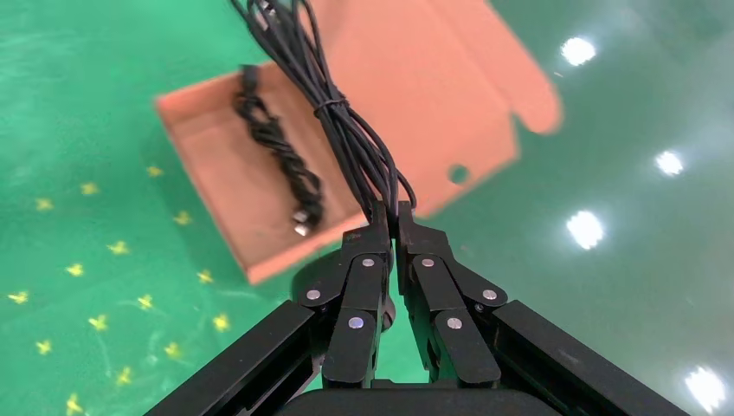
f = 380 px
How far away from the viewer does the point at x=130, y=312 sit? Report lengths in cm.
About 35.9 cm.
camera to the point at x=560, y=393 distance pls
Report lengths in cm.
About 8.0 cm.
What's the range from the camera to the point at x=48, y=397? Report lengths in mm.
Depth: 317 mm.
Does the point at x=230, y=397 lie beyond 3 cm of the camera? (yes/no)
Yes
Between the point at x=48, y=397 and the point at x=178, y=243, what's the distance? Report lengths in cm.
They're about 16.2 cm apart.
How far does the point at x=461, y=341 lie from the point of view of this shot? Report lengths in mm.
Looks like 83 mm.
